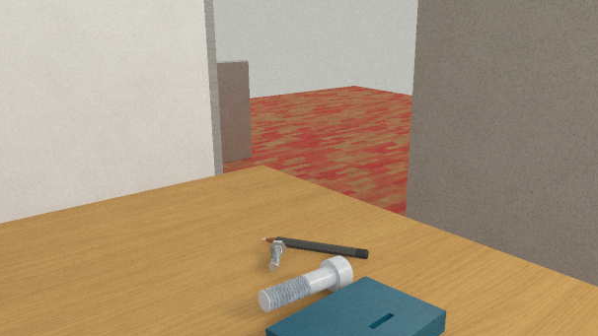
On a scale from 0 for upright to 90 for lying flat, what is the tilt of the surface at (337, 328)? Roughly 90°
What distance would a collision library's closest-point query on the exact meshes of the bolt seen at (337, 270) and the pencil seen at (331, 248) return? Roughly 0.040 metres
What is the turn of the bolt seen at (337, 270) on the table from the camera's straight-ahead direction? Roughly 54°
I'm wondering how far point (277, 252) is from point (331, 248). Roughly 0.047 metres
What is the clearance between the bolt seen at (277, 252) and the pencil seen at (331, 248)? Roughly 0.008 metres
